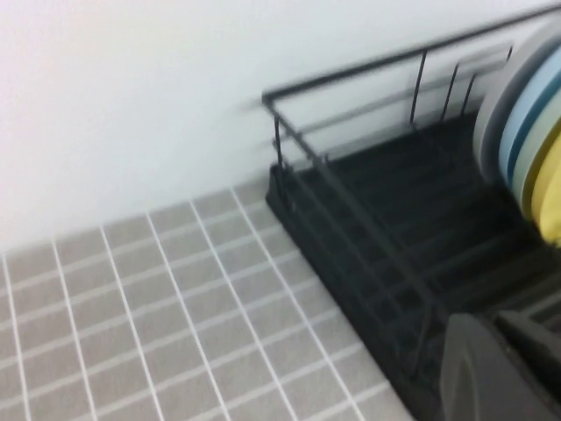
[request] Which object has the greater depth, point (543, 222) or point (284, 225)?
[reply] Point (284, 225)
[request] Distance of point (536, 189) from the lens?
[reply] 0.474 m
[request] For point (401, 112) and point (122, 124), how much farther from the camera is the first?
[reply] 0.150 m
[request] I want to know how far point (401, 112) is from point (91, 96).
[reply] 0.367 m
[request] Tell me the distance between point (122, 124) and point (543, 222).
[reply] 0.403 m
